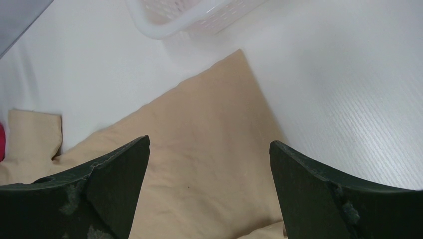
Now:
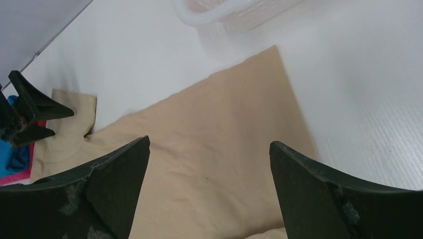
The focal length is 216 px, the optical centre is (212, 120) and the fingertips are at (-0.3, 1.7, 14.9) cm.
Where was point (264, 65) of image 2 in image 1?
[231, 70]
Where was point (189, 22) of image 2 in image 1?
[152, 35]
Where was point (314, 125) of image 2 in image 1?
[284, 124]
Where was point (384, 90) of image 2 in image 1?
[343, 85]
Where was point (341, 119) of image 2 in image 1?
[309, 115]
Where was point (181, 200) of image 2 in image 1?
[164, 213]
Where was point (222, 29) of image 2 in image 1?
[186, 36]
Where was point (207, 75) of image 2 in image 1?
[177, 83]
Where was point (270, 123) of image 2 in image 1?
[243, 126]
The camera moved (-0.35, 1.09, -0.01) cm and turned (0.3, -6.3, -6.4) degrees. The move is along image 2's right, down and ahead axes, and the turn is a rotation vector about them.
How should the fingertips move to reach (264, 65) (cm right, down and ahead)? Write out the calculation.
Same point in image 1: (231, 70)
Lens distortion: small
With the camera's turn undone = (231, 70) rotated by (-0.3, 6.3, 6.4) degrees = (261, 74)
Parallax in y = 74 - 65 = 9 px, too small to triangulate
Estimated depth: about 27.7 cm
Right of the camera = (x - centre x) * depth / focal length = (264 - 212) * 27.7 / 216 = 6.7 cm
Down from the camera = (y - centre y) * depth / focal length = (65 - 120) * 27.7 / 216 = -7.1 cm
Offset = (right, down, depth) - fingertips = (6.7, -7.1, 27.7) - (-0.3, 1.7, 14.9) = (7.0, -8.8, 12.8) cm
Between the fingers? no
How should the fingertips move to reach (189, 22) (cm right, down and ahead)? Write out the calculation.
Same point in image 1: (152, 35)
Lens distortion: small, but the parallax is too slight for a reliable depth
Estimated depth: about 21.0 cm
Right of the camera = (x - centre x) * depth / focal length = (189 - 212) * 21.0 / 216 = -2.2 cm
Down from the camera = (y - centre y) * depth / focal length = (22 - 120) * 21.0 / 216 = -9.5 cm
Offset = (right, down, depth) - fingertips = (-2.2, -9.5, 21.0) - (-0.3, 1.7, 14.9) = (-1.9, -11.2, 6.1) cm
Between the fingers? no
